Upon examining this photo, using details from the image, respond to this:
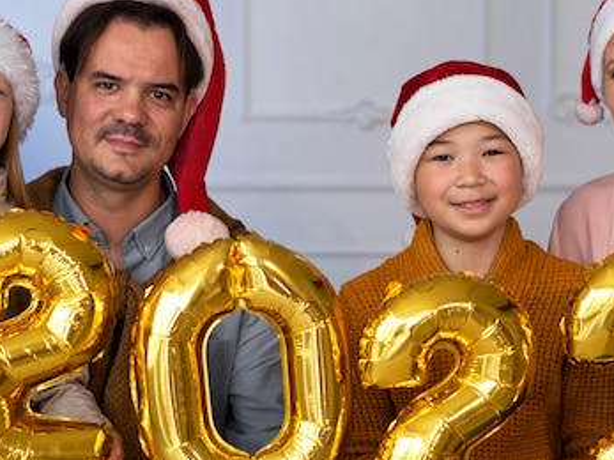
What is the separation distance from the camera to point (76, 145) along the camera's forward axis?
2.40m

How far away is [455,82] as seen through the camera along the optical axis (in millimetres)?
2249

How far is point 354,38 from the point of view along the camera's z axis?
169 inches

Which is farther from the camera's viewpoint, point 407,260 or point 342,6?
point 342,6

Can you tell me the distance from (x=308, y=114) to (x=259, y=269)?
8.22 feet

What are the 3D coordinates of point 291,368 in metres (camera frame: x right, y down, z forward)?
(-0.02, 0.20, 1.86)

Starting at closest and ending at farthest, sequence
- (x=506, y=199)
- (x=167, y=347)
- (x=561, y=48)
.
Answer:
(x=167, y=347)
(x=506, y=199)
(x=561, y=48)

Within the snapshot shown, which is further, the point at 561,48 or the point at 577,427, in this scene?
the point at 561,48

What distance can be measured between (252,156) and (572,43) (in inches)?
43.1

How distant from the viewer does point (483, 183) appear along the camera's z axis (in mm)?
2191

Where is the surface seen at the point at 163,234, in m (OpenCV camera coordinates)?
(-0.26, 0.01, 2.46)

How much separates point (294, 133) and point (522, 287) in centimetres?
216

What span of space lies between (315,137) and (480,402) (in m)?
2.53

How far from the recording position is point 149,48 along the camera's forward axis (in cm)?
241

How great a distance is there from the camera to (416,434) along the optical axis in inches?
72.1

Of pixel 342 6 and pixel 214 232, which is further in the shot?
pixel 342 6

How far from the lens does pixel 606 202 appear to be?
239 cm

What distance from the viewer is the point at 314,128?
431cm

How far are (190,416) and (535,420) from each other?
0.63 m

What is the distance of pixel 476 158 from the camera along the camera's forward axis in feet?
7.31

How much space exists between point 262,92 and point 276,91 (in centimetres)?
5

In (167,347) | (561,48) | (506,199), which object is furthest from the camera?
(561,48)

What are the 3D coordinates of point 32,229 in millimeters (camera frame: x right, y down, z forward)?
(-383, -1, 1857)
